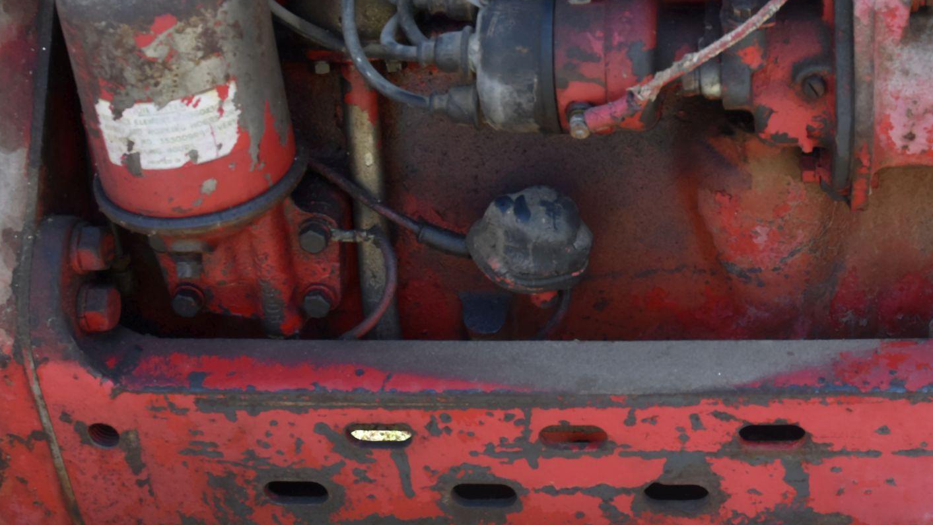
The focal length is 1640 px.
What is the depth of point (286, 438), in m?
0.792
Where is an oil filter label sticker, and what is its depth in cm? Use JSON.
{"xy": [173, 129], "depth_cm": 77.1}
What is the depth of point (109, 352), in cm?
80.5
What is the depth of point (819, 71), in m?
0.775
